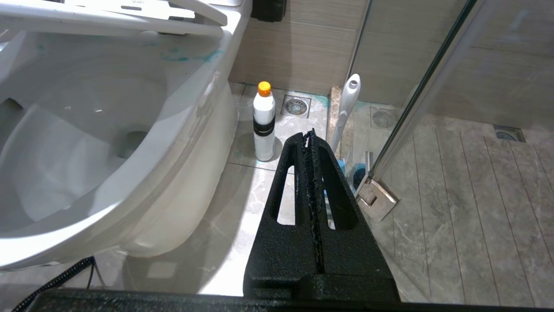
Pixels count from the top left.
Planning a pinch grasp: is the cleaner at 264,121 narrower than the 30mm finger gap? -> no
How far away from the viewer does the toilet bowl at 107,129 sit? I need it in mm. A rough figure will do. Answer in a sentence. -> I'd estimate 632mm.
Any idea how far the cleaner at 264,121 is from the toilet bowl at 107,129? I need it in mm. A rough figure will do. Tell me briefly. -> About 366mm.
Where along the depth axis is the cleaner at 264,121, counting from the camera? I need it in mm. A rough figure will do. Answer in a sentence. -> The depth is 739mm.
